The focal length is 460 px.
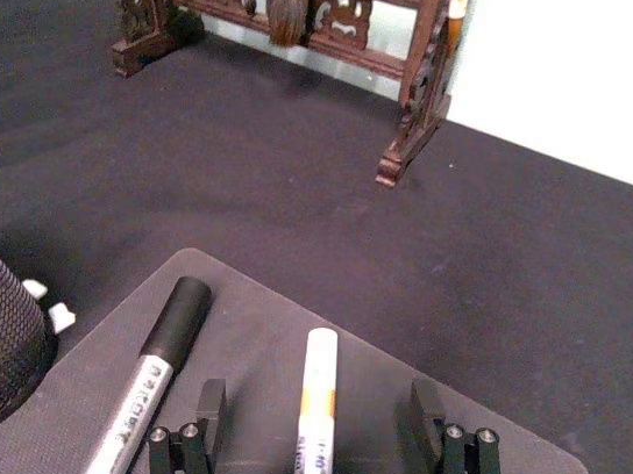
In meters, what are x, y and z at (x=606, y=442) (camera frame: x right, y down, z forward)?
(0.128, 0.091, 0.204)

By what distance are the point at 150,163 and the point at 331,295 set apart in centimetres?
16.3

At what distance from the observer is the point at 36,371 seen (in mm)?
205

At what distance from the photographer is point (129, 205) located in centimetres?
28.8

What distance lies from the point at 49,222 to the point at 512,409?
0.28m

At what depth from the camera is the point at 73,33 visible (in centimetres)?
43.8

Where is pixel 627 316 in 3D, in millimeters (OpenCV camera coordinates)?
(166, 43, 248)

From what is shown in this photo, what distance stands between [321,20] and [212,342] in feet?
0.75

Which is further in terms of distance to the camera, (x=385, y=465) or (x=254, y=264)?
(x=254, y=264)

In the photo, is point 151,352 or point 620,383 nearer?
point 151,352

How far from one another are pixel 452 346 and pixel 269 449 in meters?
0.10

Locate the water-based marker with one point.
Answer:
(314, 407)

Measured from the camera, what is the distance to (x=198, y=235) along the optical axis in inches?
10.79

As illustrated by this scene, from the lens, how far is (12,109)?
351 millimetres

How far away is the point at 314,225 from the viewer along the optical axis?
28.4cm

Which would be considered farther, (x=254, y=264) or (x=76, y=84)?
(x=76, y=84)

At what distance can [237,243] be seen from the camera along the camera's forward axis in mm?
271

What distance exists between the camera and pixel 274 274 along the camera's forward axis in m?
0.26
